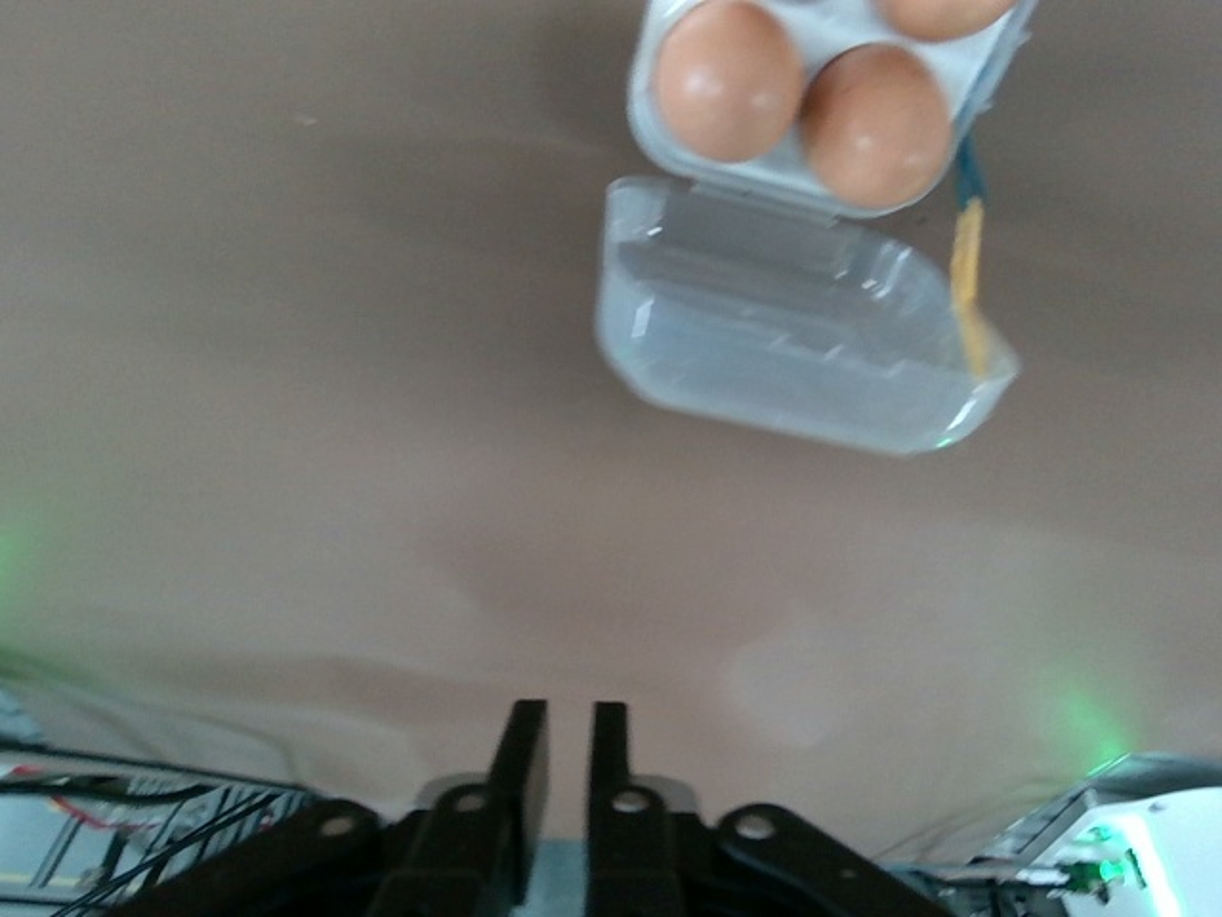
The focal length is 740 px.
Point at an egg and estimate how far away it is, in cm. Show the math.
Position in the image: (732, 71)
Opposite edges: (653, 81), (804, 81)
Apparent span = 804 - 653 = 151 px
Physical span ~ 4.2 cm
Distance from the camera = focal length * physical span / apparent span = 740 * 4.2 / 151 = 20.6 cm
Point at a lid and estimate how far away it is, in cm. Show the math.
Position in the image: (766, 314)
Opposite edges: (601, 279), (1016, 366)
Apparent span = sqrt((1016 - 601)**2 + (366 - 279)**2) = 424 px
Physical span ~ 10.0 cm
Distance from the camera = focal length * physical span / apparent span = 740 * 10.0 / 424 = 17.5 cm
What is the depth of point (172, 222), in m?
0.282
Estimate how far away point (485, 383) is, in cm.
33.2
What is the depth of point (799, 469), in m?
0.362
